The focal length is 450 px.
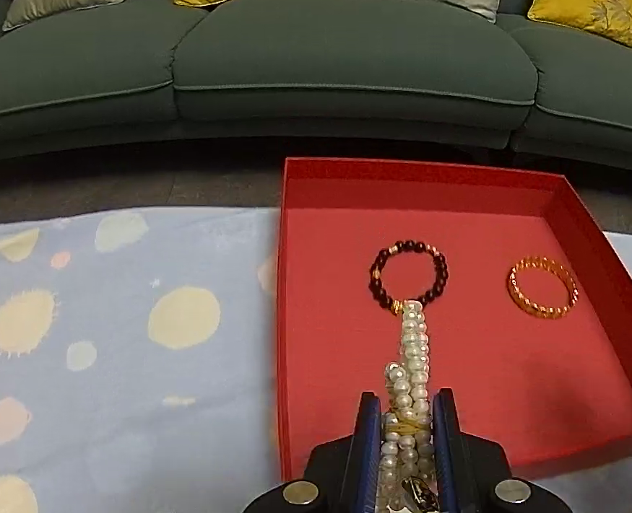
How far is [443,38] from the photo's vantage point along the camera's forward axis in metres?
0.785

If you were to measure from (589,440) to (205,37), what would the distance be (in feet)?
2.815

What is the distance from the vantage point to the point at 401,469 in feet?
0.351

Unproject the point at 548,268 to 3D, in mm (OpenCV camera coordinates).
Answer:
(184, 8, 323)

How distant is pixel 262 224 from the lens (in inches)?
13.91

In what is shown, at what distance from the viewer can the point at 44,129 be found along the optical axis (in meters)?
0.785

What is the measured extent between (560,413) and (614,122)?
0.805 meters

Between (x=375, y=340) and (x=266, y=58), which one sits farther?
(x=266, y=58)

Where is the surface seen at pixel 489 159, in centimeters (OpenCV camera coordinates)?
(40.2, -23.7, 99.1)

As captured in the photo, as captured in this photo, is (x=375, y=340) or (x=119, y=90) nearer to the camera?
(x=375, y=340)

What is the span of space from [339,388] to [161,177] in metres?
0.947

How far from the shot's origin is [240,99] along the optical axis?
77.5 centimetres

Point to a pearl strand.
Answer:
[409,389]

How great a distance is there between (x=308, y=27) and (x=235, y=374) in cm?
72.9

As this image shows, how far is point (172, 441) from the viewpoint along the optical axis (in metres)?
0.227

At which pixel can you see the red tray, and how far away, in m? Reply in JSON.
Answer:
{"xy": [618, 281], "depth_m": 0.267}

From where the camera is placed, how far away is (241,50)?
0.752 metres

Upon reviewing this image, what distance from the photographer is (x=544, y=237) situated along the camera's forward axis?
35.3 centimetres

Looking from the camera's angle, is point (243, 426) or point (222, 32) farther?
point (222, 32)
